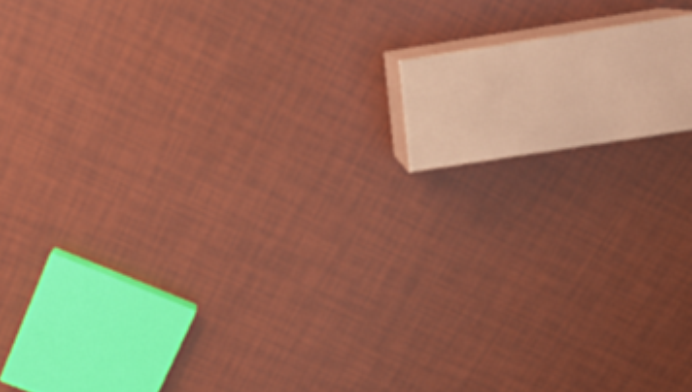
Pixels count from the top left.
Measure how far the tile @ [97, 341] and the block @ [547, 87] are from each other. Tell me briefly.
I get 26.7 centimeters.
camera to the block @ [547, 87] distance pls
Tell me briefly.
Its depth is about 36.4 centimeters.
What distance separates point [12, 318] from the camera? Tell me briefly.
About 39.6 centimeters from the camera.
Depth reading at the tile @ [97, 341]? Tell me briefly.
Looks like 40.0 centimeters.
How far away does point [366, 332] sit from the point where this was shot? Tell me briefly.
Depth: 43.0 centimeters.
From where this photo was taken, how far away is point [203, 247]? Tell me briefly.
That's 40.1 centimeters.
